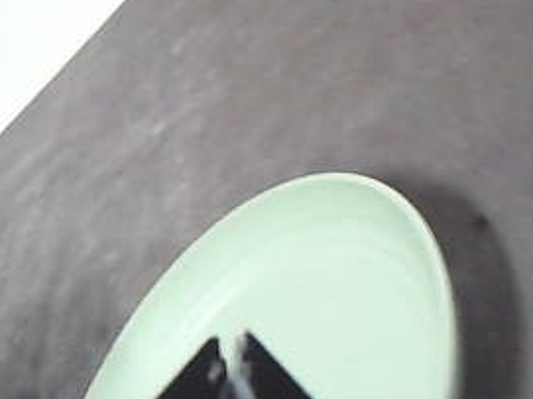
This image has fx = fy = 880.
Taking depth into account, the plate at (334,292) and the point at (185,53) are 12.6 inches apart.
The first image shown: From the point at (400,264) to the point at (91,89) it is 19.2 inches.
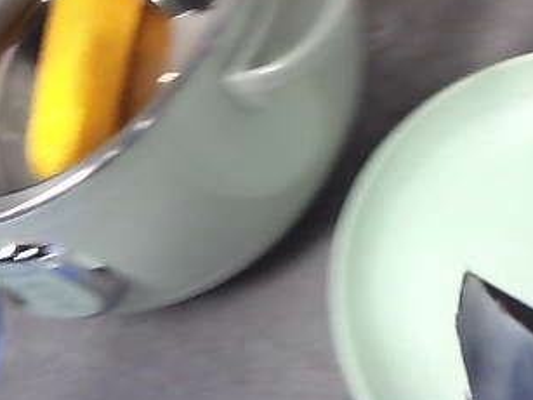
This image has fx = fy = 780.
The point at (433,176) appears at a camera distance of 14.1 inches.
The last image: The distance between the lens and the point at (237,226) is 13.3 inches.
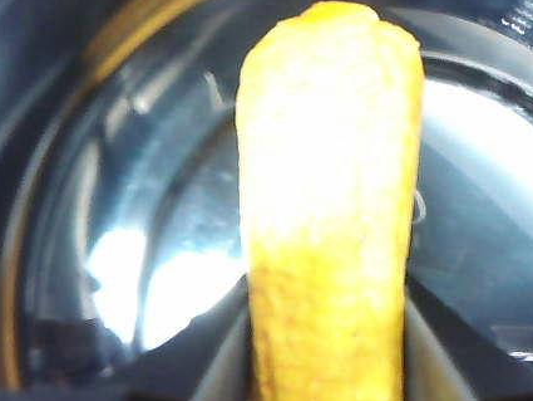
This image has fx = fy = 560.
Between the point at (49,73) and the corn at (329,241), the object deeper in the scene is the point at (49,73).
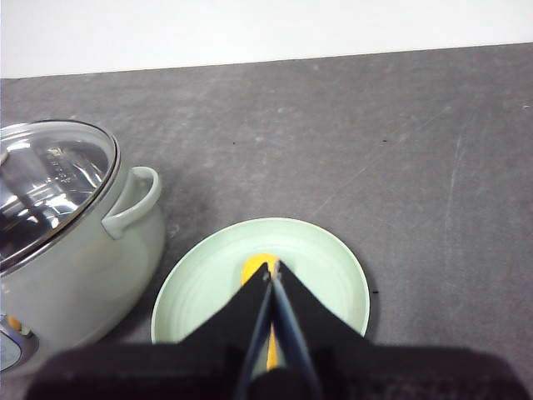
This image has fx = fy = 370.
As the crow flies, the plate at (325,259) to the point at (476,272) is 5.6 inches.
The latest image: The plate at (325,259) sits 15.1 inches from the camera.
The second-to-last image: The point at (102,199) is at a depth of 6.3 inches.
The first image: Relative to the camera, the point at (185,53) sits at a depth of 24.0 inches.
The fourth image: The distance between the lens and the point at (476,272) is 13.9 inches.
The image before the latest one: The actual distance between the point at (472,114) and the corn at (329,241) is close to 3.6 inches.
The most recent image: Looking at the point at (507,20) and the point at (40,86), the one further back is the point at (40,86).
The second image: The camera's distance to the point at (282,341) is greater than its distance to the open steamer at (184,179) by 2.9 inches.
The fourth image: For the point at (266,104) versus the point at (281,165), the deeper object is the point at (266,104).
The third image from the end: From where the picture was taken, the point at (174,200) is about 12.0 inches away.
